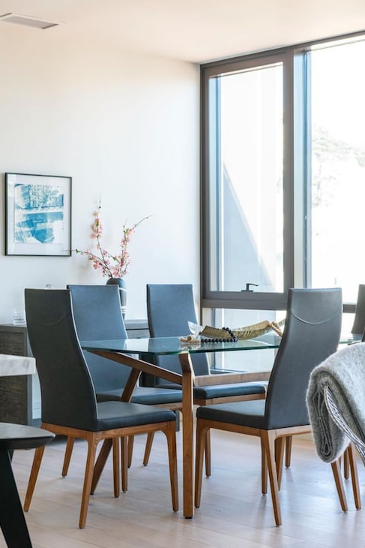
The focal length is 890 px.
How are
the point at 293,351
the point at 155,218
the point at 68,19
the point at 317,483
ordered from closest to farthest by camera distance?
the point at 293,351, the point at 317,483, the point at 68,19, the point at 155,218

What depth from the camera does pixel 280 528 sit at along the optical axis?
3722 millimetres

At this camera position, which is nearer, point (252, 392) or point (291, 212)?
point (252, 392)

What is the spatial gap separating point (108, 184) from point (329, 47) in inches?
71.1

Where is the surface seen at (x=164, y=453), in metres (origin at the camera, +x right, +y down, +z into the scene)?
(-0.11, 1.09, 5.40)

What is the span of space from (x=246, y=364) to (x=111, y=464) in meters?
1.93

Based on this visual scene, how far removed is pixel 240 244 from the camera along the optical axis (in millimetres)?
6790

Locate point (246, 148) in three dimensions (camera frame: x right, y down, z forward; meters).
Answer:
(0.49, -0.95, 6.71)

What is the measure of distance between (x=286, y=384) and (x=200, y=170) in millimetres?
3388

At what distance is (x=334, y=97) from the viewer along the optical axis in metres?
6.12

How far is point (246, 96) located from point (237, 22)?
42.2 inches

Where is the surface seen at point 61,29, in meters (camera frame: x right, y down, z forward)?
(-0.79, -1.59, 5.84)

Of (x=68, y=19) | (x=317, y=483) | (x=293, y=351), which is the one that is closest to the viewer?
(x=293, y=351)

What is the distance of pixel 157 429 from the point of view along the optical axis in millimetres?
4006

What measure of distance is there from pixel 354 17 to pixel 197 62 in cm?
164

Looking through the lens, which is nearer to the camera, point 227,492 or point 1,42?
point 227,492

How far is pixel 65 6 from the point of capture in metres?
5.27

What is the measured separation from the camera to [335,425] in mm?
2485

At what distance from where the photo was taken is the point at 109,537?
11.8 feet

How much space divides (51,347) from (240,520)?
1121 millimetres

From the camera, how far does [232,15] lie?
549cm

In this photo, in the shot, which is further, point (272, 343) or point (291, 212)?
point (291, 212)

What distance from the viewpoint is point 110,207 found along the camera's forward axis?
634cm
